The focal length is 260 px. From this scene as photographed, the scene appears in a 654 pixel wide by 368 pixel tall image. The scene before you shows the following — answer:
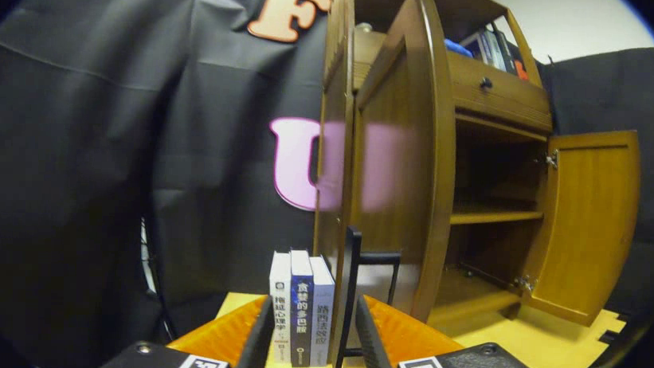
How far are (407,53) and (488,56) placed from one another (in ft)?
2.166

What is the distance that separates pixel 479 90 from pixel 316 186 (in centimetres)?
49.6

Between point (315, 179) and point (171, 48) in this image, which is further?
point (315, 179)

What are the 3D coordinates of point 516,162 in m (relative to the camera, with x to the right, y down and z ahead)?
(0.535, -0.071, 0.570)

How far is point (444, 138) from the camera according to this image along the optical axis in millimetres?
115

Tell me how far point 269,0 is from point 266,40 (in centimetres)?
20.0

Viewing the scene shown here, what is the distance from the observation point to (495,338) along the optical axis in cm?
42.0

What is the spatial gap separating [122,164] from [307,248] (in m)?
0.568

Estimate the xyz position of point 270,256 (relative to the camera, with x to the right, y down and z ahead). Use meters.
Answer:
(-0.164, 0.240, 0.705)

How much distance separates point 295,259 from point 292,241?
0.892 ft

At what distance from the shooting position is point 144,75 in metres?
0.340

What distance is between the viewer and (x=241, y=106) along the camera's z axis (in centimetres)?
59.4

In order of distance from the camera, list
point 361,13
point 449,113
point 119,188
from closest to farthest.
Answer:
point 449,113
point 119,188
point 361,13

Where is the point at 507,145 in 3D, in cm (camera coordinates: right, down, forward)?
(52.6, -12.8, 59.7)

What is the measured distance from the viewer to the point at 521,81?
16.77 inches

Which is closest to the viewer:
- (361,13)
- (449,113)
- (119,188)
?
(449,113)

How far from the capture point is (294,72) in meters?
0.683

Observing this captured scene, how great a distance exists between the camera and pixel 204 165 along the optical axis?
0.536m

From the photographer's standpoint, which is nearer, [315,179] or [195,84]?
[195,84]

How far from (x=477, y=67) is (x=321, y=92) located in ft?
1.442

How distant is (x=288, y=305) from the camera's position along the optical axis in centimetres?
37.6

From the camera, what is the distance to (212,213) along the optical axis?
571 mm

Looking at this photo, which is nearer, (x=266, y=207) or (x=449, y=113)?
(x=449, y=113)
